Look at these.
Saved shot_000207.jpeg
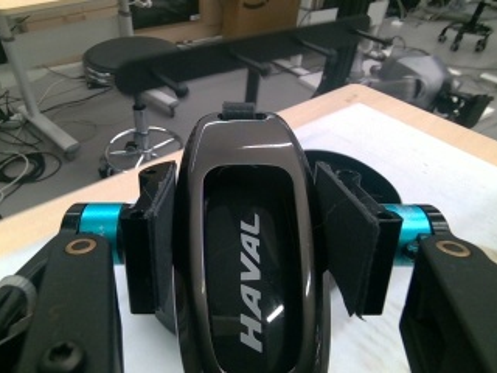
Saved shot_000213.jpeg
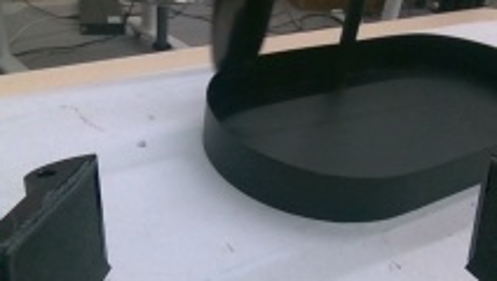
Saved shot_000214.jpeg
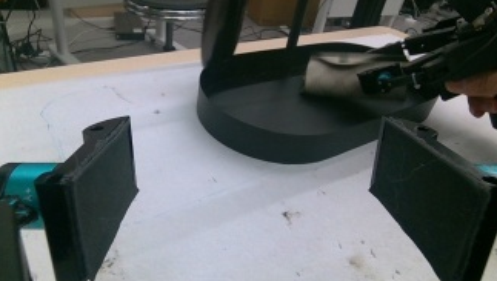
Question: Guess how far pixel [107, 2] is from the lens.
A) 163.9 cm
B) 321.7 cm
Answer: A) 163.9 cm

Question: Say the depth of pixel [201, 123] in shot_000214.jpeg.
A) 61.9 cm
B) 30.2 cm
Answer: B) 30.2 cm

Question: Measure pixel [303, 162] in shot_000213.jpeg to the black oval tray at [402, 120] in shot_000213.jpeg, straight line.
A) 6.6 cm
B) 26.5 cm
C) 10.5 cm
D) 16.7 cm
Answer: C) 10.5 cm

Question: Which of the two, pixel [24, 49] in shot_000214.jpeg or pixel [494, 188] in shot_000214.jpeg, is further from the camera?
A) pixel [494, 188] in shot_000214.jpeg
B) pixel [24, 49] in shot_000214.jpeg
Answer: B) pixel [24, 49] in shot_000214.jpeg

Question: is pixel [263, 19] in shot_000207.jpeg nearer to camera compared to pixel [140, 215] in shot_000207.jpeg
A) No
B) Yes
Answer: A) No

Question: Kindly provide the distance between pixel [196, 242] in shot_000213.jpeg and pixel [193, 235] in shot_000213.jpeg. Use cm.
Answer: 0.5 cm

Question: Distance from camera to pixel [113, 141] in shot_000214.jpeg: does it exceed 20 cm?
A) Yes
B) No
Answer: B) No

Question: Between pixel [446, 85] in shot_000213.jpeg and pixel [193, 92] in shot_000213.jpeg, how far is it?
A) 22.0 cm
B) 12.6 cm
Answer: A) 22.0 cm

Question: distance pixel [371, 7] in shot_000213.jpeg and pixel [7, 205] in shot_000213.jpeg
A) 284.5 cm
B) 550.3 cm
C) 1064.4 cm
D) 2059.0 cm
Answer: A) 284.5 cm

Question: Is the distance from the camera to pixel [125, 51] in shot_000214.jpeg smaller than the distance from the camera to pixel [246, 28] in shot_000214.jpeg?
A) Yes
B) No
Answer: A) Yes

